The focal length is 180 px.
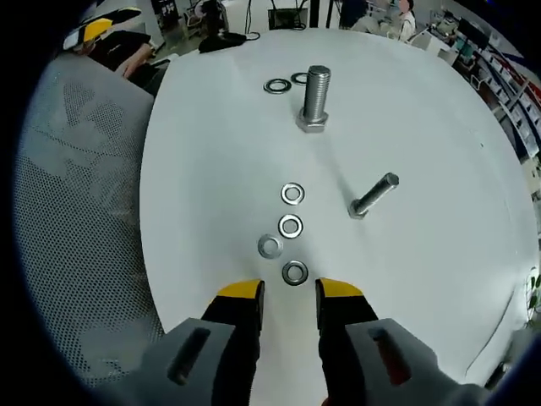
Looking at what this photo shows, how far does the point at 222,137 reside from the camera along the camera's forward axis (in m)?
0.17

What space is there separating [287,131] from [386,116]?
13.4 centimetres

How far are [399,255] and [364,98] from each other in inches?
7.67

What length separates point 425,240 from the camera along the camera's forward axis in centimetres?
12.5

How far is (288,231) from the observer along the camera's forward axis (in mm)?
133

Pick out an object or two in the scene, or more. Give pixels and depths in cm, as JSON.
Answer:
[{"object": "small threaded stud", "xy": [373, 195], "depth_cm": 10.7}, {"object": "large bolt", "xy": [315, 98], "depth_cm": 12.7}]

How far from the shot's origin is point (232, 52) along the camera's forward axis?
0.829ft

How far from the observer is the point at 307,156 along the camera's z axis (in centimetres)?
15.5

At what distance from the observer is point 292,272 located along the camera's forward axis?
12.2cm

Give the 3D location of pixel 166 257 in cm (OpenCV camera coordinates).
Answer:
(-9.9, 4.8, 12.6)

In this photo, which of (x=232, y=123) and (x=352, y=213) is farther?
(x=232, y=123)

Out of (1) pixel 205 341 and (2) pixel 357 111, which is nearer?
(1) pixel 205 341

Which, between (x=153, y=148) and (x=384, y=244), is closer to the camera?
(x=384, y=244)

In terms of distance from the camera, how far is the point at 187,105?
7.57 inches

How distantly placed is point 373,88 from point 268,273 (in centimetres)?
27.8

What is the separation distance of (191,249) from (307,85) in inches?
6.38

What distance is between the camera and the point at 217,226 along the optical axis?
13.5 centimetres

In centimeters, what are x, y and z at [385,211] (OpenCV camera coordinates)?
(9.0, 0.8, 13.6)
